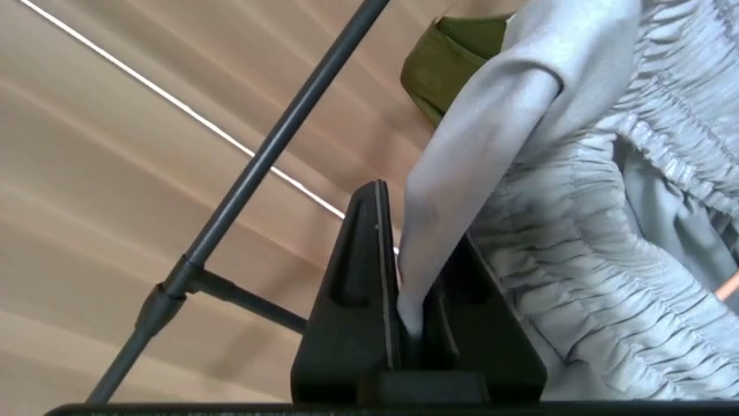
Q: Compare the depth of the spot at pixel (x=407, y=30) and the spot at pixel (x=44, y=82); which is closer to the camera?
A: the spot at pixel (x=44, y=82)
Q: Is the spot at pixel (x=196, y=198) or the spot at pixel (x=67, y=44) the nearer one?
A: the spot at pixel (x=67, y=44)
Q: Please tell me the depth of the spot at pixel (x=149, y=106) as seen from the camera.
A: about 541 mm
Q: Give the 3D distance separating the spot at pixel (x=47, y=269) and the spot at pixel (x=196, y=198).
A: about 224 mm
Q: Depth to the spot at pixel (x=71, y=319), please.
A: about 561 mm
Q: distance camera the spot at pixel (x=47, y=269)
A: about 528 mm
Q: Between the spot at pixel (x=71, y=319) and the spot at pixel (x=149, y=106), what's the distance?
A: about 346 mm
